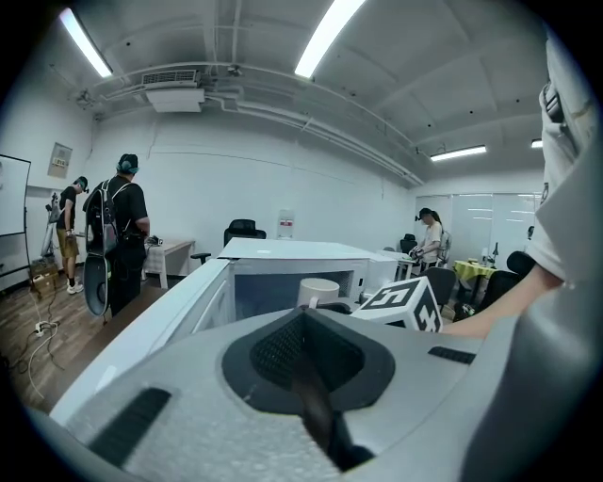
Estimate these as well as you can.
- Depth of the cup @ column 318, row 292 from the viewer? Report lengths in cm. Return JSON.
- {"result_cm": 25.6}
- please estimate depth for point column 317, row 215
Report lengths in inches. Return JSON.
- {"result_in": 104.4}
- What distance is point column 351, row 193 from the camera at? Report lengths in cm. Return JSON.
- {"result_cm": 288.4}
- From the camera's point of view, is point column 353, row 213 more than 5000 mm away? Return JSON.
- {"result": false}
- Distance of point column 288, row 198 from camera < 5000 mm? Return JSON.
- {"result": true}
